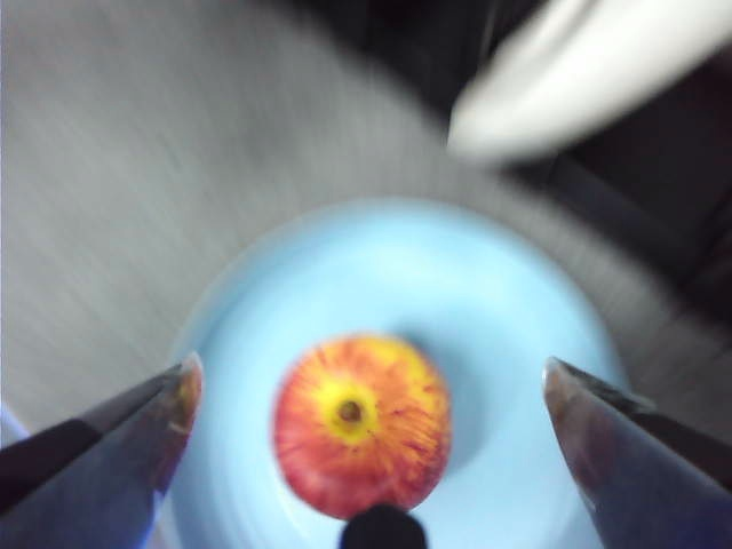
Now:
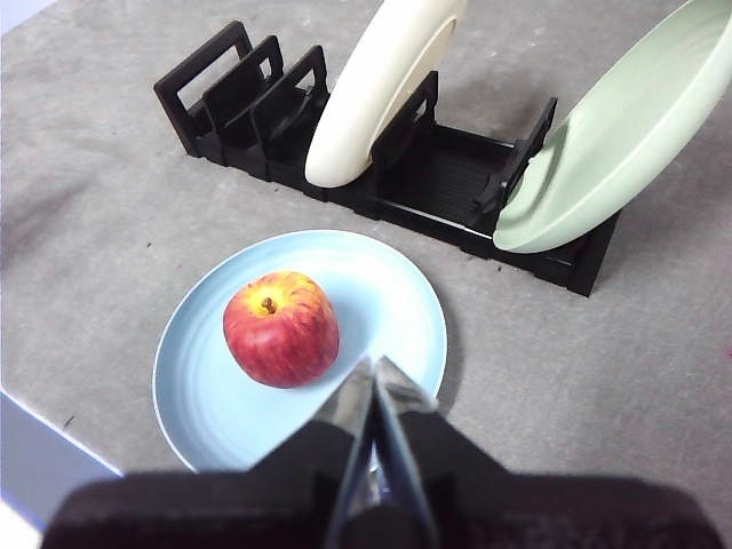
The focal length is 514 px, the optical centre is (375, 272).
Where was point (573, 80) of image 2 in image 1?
out of view
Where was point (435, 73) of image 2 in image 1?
out of view
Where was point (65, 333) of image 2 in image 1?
[45, 286]
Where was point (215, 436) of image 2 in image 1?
[244, 533]
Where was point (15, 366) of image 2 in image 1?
out of view
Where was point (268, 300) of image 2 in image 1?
[357, 410]
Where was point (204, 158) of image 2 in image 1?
[269, 7]
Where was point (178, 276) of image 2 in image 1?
[213, 226]
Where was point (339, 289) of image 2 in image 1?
[456, 317]
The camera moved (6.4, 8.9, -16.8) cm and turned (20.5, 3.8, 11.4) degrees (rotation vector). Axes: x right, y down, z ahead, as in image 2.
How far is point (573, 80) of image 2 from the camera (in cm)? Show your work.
Match in image 1: out of view, so can't triangulate
Depth ~ 51.9 cm
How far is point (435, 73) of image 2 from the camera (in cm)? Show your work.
Match in image 1: out of view, so can't triangulate
Depth ~ 42.9 cm
